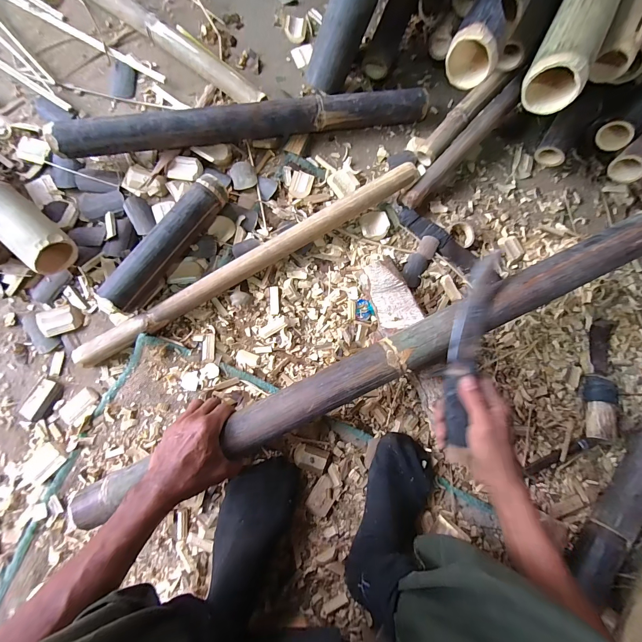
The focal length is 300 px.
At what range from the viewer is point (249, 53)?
59.8 centimetres

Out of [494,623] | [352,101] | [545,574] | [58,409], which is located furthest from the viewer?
[352,101]

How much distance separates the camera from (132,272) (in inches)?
18.21

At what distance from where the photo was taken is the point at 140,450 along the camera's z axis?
475 millimetres

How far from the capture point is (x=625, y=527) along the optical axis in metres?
0.481

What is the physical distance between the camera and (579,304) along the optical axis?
0.582 meters

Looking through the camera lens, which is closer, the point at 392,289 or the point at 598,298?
the point at 392,289

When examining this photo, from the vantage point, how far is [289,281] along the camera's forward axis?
53.6 centimetres

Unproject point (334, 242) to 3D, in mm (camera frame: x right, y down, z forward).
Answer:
(26, -149, 563)

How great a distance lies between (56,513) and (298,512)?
36.3 cm

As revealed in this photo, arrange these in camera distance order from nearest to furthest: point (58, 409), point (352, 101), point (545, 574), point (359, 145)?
point (545, 574), point (58, 409), point (352, 101), point (359, 145)

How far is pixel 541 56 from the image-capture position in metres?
0.394

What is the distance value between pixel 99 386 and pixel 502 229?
79.1cm

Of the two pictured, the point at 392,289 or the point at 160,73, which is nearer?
the point at 392,289

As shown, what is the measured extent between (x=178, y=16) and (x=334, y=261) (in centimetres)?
58.1

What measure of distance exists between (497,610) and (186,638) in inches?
10.26

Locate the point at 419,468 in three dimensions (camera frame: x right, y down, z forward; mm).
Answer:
(161, 242, 489)

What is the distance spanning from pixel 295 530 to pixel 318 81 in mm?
773

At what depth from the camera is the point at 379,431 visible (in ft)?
1.682

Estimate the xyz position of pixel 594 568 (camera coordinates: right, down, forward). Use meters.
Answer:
(0.425, 0.385, 0.464)

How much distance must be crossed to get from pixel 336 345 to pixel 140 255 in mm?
347

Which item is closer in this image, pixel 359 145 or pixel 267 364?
pixel 267 364

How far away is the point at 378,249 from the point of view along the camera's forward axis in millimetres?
563
